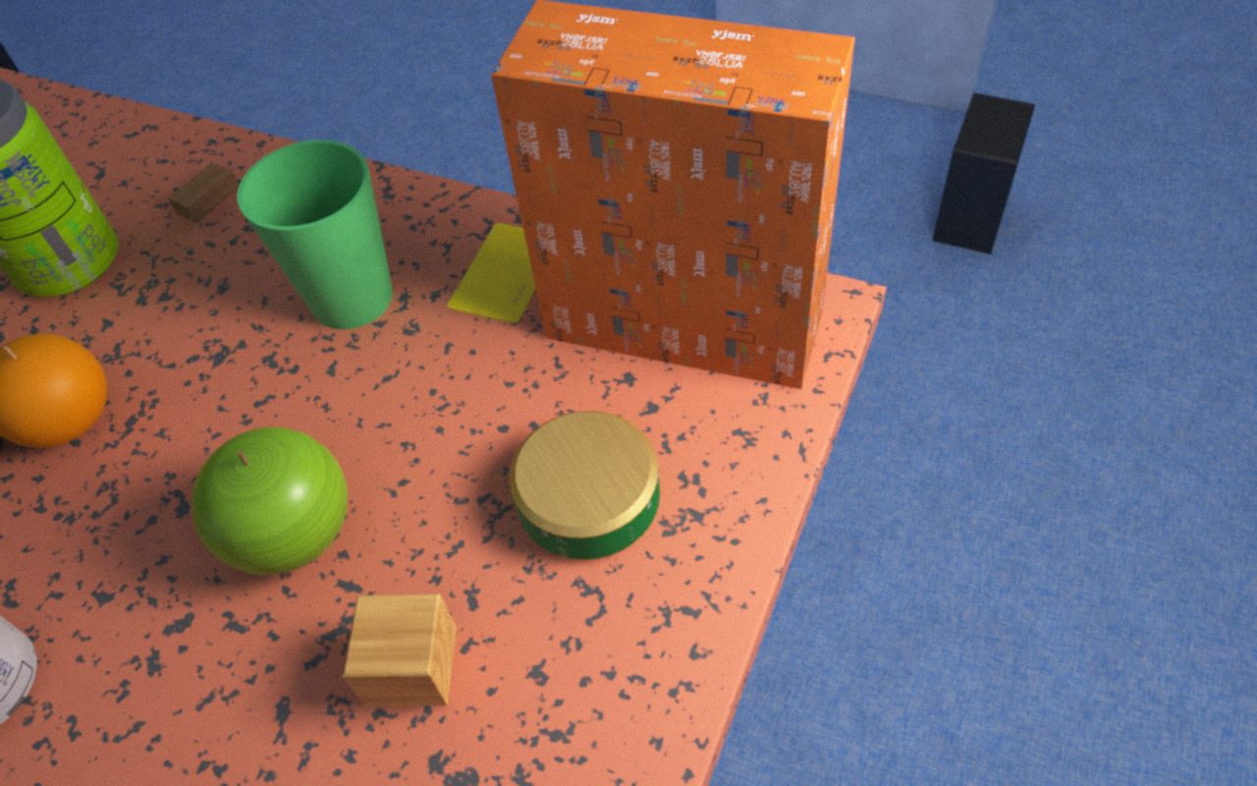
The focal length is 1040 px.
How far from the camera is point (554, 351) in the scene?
0.685 m

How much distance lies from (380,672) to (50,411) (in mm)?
282

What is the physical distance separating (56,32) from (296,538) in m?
2.659

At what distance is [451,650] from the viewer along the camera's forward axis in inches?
21.90

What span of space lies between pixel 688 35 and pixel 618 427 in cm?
21.8

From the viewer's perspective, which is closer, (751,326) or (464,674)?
(464,674)

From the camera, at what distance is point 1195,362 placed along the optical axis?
1787 mm

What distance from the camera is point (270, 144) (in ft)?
2.738

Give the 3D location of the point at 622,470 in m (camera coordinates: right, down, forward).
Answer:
(-0.004, 0.043, 0.584)

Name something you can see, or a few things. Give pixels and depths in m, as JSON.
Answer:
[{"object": "card", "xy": [498, 277], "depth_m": 0.727}, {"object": "box", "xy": [677, 182], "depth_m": 0.543}]

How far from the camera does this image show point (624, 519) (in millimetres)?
567

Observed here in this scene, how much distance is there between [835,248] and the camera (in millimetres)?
2009

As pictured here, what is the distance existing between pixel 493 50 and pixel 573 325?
198.4cm

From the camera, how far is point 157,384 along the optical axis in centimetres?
69.2

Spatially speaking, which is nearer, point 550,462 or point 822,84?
point 822,84

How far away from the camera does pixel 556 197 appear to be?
1.904 ft

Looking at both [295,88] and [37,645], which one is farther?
[295,88]

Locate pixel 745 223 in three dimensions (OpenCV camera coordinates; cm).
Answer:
(6.2, -9.0, 55.2)
